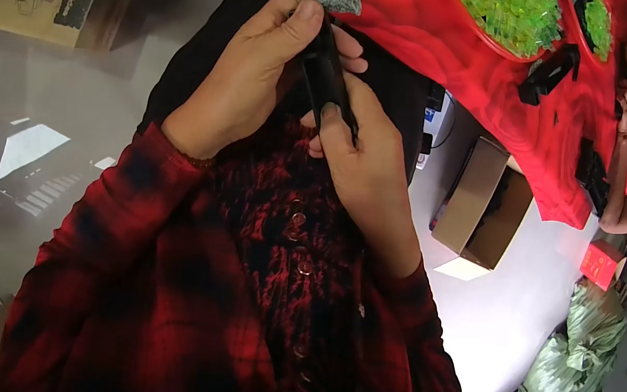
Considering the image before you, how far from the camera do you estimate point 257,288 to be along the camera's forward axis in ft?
0.71

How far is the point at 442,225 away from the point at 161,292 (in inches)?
35.25

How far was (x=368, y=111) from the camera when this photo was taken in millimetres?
233

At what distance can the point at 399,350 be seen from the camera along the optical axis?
21.5 centimetres

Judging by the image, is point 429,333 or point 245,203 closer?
point 245,203

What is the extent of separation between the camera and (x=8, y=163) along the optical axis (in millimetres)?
1068

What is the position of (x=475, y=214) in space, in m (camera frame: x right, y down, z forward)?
(0.504, 0.052, 0.885)

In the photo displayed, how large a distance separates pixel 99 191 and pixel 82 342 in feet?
0.43

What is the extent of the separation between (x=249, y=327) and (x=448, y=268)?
96.2cm

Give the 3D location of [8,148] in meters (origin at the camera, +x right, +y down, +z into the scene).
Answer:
(-1.528, -0.262, 1.040)

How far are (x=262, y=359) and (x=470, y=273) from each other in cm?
104.3

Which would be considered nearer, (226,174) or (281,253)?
(281,253)

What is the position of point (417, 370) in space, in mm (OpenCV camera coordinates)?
(95, 142, 227)

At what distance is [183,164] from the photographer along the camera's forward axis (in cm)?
22.2

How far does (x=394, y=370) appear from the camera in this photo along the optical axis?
192 millimetres

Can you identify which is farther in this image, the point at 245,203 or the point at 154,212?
the point at 245,203

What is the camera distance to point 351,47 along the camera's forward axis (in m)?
0.23

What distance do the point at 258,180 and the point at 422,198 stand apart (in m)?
0.87

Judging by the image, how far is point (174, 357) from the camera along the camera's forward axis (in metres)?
0.14

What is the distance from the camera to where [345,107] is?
9.64 inches

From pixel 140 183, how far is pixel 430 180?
3.244ft
